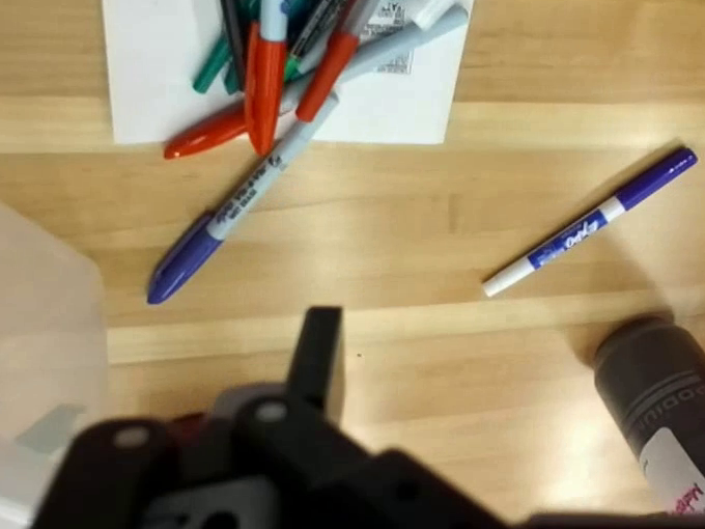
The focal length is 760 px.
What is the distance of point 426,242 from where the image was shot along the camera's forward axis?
418 millimetres

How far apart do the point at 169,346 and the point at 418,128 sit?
184mm

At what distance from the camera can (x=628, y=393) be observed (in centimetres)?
48.0

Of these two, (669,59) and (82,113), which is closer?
(82,113)

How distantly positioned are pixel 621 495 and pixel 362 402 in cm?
32.1

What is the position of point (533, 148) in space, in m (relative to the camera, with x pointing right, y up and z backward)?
(0.095, 0.061, -0.391)

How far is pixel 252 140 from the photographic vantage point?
0.329 metres

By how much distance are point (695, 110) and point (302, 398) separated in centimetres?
35.4

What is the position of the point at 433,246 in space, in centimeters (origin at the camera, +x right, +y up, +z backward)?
(4.6, 1.0, -42.2)

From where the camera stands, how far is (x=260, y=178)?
354 millimetres

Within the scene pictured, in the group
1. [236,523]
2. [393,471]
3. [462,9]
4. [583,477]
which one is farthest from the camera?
[583,477]

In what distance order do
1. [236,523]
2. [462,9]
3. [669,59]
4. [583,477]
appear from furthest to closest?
1. [583,477]
2. [669,59]
3. [462,9]
4. [236,523]

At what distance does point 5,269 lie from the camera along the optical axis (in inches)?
13.75

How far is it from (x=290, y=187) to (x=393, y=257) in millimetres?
78

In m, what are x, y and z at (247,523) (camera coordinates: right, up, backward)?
(-0.015, -0.039, -0.115)

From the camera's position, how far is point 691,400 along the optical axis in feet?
1.476

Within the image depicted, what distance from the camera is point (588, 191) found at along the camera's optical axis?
16.51 inches

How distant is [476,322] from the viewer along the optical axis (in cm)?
47.3

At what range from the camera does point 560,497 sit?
0.655 m

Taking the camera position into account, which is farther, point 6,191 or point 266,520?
point 6,191

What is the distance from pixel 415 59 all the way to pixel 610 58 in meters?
0.102

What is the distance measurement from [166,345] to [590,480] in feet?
1.332

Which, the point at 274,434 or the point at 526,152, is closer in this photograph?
the point at 274,434
